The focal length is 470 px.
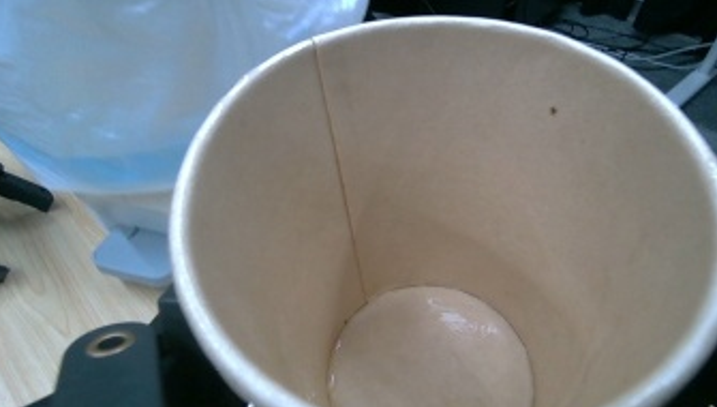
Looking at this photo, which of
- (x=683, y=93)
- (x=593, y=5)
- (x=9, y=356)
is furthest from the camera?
(x=593, y=5)

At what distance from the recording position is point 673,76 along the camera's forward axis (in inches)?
67.05

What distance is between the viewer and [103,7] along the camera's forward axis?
203mm

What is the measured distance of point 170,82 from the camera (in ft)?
0.780

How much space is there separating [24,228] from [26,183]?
3.9 centimetres

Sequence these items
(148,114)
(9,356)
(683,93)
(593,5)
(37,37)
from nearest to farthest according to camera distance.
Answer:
(37,37), (148,114), (9,356), (683,93), (593,5)

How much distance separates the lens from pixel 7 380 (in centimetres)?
31.8

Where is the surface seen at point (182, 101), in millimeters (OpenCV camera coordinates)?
(-90, -53, 247)

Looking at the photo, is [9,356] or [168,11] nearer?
[168,11]

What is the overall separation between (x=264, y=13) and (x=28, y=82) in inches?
4.58

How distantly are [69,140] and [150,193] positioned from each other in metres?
0.053

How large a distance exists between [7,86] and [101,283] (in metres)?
0.178

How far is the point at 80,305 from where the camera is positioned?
0.356 meters

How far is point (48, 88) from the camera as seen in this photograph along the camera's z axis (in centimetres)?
23.1

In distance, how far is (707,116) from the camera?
60.75 inches

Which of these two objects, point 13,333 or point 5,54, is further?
point 13,333

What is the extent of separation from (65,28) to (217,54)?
0.064 meters

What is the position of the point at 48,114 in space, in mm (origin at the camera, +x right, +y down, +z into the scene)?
(-156, -45, 243)

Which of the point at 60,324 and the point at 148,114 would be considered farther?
the point at 60,324

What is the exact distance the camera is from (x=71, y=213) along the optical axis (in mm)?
420

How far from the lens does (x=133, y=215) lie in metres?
0.343

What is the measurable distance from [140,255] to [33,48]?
0.557ft

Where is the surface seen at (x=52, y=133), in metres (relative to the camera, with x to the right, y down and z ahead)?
(-0.161, -0.037, 0.253)
